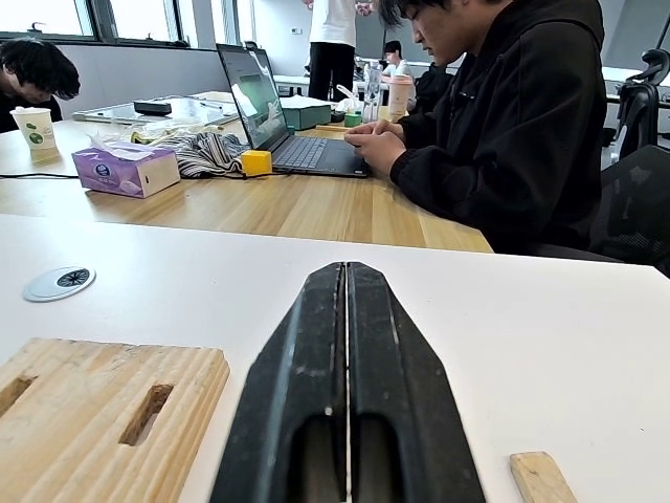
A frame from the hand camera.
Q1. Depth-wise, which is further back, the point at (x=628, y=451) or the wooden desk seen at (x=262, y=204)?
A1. The wooden desk seen at (x=262, y=204)

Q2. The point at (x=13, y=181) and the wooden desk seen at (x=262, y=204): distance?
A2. 452 mm

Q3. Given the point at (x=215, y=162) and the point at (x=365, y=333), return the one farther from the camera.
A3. The point at (x=215, y=162)

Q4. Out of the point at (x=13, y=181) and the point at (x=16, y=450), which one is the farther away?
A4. The point at (x=13, y=181)

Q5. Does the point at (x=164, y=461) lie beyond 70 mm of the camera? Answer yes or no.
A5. Yes

